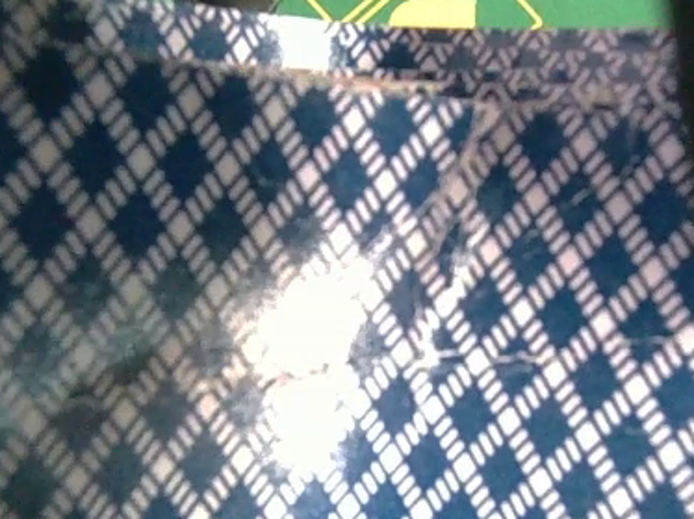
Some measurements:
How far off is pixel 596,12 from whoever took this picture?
about 9.7 inches
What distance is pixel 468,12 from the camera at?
about 9.7 inches
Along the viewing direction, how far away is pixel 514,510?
about 1.4 inches
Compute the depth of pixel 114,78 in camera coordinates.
about 1.2 inches
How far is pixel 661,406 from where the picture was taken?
about 1.4 inches
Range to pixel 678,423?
about 1.4 inches
